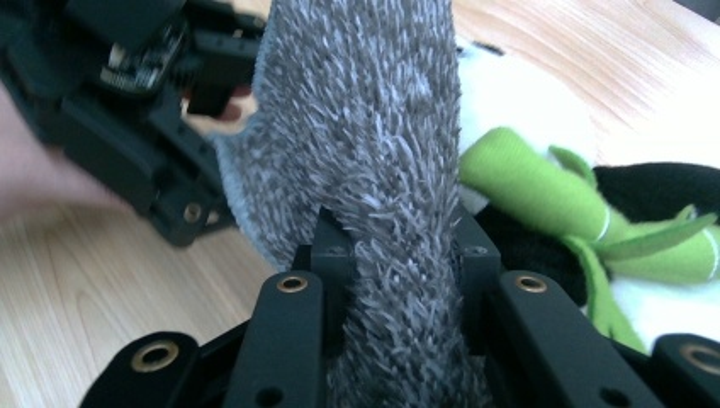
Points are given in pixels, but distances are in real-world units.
**I'm wondering how far point (x=450, y=245) is from point (x=175, y=323). Round it.**
0.18 m.

**ok so point (x=175, y=323) and point (x=481, y=301), which one is further away from the camera in this shot**
Point (x=175, y=323).

**Who is nearer to the camera, point (x=355, y=177) or point (x=710, y=145)?**
Point (x=355, y=177).

